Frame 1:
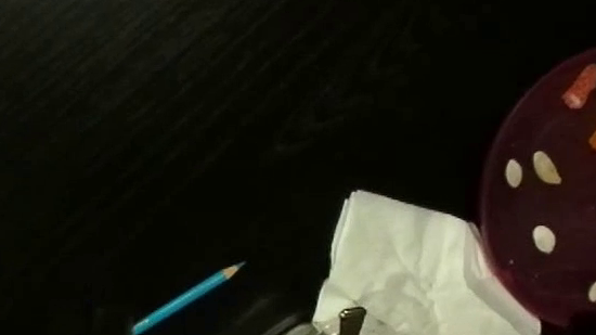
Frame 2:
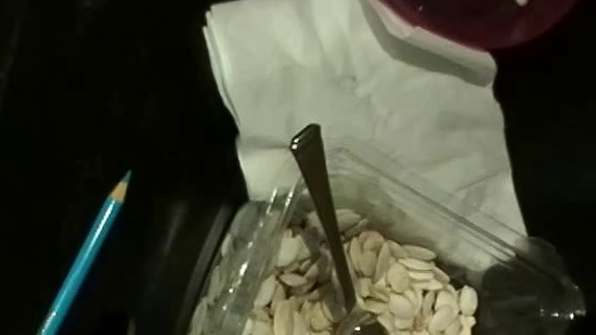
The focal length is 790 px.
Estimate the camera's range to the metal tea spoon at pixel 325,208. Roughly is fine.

317 mm

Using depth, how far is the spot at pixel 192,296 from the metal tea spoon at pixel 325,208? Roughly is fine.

82 mm

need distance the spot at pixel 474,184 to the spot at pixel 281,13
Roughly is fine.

144 mm

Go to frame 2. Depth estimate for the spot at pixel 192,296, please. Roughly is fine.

355 mm

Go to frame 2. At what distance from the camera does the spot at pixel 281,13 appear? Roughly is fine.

383 mm

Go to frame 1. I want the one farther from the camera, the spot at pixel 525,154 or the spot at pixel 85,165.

the spot at pixel 525,154

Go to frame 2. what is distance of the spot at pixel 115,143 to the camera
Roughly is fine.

338 mm

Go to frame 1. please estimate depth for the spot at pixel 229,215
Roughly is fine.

477 mm

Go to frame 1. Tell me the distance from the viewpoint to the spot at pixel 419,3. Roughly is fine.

503 mm

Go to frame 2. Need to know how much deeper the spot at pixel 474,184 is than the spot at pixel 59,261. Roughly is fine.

123 mm

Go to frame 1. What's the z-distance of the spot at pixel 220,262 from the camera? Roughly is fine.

479 mm

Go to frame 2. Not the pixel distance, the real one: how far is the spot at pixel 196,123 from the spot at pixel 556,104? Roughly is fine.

234 mm

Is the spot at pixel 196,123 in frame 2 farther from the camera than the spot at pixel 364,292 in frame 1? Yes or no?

no

